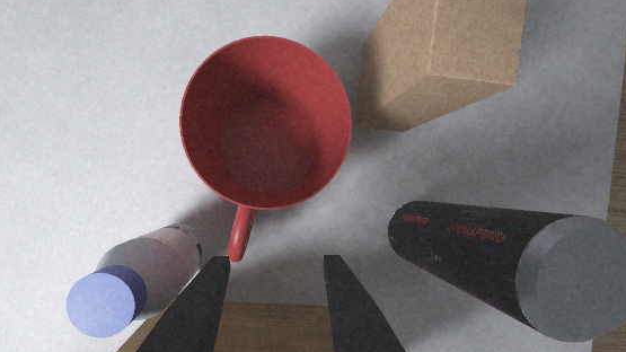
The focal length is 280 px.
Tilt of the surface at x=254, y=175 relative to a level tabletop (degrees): 0
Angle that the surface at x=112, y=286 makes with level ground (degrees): 0
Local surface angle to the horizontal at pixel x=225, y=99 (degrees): 84
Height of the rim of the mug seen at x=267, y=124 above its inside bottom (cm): 8.3
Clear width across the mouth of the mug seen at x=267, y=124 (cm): 9.0
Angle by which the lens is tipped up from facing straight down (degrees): 9
